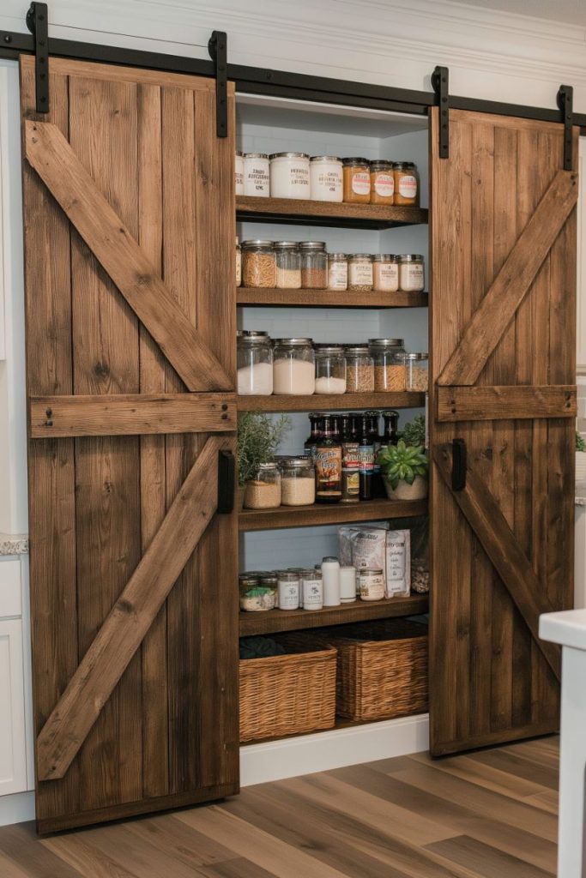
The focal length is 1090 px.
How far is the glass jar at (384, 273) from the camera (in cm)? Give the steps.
Edge pixels: (386, 254), (386, 292)
Physical size ≈ 14.2 cm
Apparent size = 292 − 254 = 38 px
Depth = focal length × physical size ÷ apparent size = 1090 × 14.2 ÷ 38 = 407.3 cm
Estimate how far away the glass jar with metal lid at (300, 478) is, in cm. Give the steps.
Edge pixels: (298, 455), (298, 506)
Physical size ≈ 18.1 cm
Apparent size = 506 − 455 = 51 px
Depth = focal length × physical size ÷ apparent size = 1090 × 18.1 ÷ 51 = 386.8 cm
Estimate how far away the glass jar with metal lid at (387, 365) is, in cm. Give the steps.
Edge pixels: (386, 338), (389, 392)
Physical size ≈ 20.2 cm
Apparent size = √((389 − 386)² + (392 − 338)²) = 54 px
Depth = focal length × physical size ÷ apparent size = 1090 × 20.2 ÷ 54 = 407.7 cm
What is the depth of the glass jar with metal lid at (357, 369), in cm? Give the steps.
Edge pixels: (358, 345), (361, 393)
Physical size ≈ 17.6 cm
Apparent size = √((361 − 358)² + (393 − 345)²) = 48 px
Depth = focal length × physical size ÷ apparent size = 1090 × 17.6 ÷ 48 = 399.7 cm
